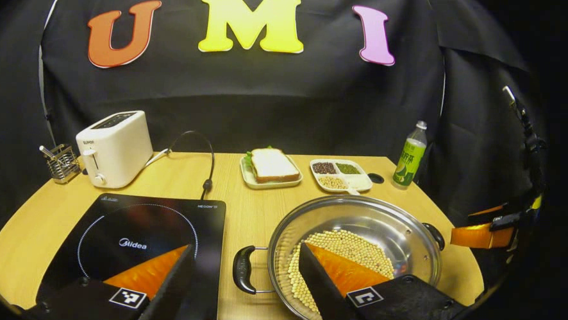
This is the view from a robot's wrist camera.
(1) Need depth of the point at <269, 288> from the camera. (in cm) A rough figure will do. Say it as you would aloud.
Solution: twenty-three centimetres
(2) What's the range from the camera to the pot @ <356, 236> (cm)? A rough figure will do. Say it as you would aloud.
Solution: thirty-one centimetres
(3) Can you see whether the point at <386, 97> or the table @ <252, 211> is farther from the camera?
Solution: the point at <386, 97>
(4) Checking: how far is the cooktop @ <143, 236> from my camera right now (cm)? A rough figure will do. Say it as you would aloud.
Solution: twenty-two centimetres
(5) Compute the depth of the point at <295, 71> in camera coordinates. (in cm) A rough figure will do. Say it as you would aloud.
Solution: sixty centimetres
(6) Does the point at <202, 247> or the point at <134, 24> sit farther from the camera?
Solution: the point at <134, 24>
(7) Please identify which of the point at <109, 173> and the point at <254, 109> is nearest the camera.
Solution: the point at <109, 173>
